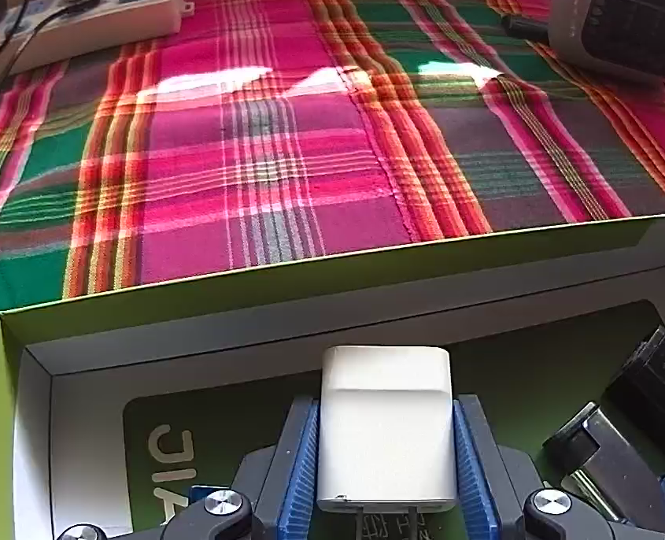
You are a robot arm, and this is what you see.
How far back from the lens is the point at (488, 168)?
~202 millimetres.
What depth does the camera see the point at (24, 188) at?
~182 millimetres.
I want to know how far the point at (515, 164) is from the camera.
~205 millimetres.
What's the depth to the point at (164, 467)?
~120 millimetres.
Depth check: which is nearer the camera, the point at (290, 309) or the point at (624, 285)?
The point at (290, 309).
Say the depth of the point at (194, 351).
~135 millimetres.
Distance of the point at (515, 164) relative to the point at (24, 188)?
~221 millimetres.
